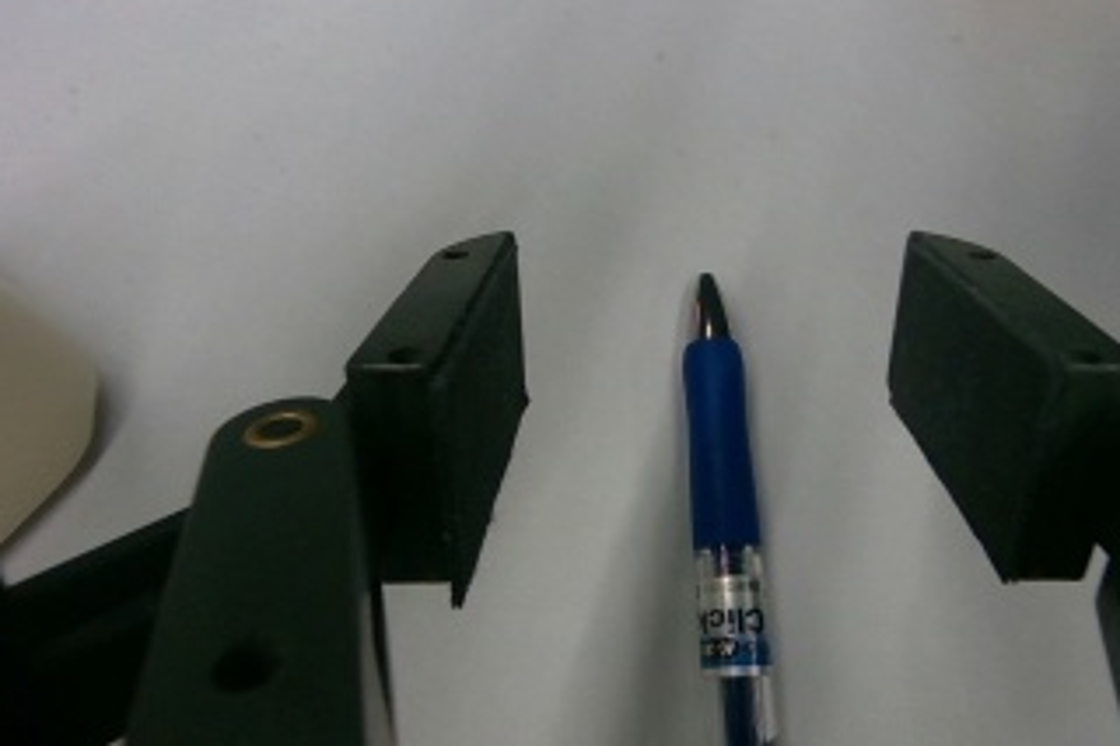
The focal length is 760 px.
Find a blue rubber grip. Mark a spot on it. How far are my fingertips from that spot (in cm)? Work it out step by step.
Where the fingertips would meet: pixel (691, 293), depth ~ 10.8 cm
Blue rubber grip: pixel (722, 478), depth ~ 13.3 cm
Ahead = object depth - fingertip depth = 13.3 - 10.8 = 2.5 cm
Right of the fingertips ~ 0.7 cm
Down from the fingertips ~ 3.1 cm
Distance = sqrt(ahead**2 + right**2 + down**2) = sqrt(2.5**2 + 0.7**2 + 3.1**2) = 4.0 cm
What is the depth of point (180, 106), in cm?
17.6
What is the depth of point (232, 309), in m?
0.153
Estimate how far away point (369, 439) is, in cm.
7.5
